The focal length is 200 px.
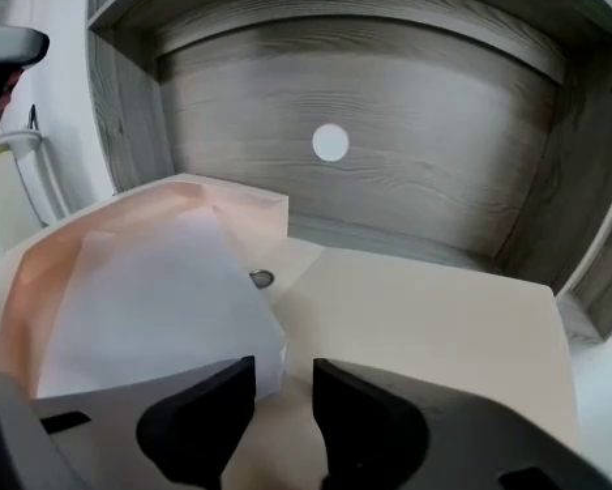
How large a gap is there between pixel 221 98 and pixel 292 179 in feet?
0.539

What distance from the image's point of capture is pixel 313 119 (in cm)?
23.3

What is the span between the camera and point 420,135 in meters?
0.205

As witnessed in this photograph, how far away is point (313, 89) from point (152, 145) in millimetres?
302

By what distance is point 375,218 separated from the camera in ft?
0.910

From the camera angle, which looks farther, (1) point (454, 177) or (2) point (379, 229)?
(2) point (379, 229)

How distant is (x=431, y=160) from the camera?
0.708 ft

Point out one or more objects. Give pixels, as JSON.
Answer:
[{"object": "open beige folder", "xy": [423, 318]}, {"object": "metal snap", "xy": [262, 278]}]

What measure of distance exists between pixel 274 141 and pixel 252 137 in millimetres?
36

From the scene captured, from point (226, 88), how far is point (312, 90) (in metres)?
0.126

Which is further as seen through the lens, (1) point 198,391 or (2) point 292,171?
(2) point 292,171

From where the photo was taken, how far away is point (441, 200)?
0.768 feet

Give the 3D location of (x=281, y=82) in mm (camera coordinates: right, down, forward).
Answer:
(-26, -208, 214)

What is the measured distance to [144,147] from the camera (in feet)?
0.899

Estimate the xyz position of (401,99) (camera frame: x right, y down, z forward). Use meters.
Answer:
(0.111, -0.165, 0.191)

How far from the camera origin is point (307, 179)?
0.279m

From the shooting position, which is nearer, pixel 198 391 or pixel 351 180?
pixel 198 391

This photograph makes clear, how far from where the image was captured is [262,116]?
24.6cm
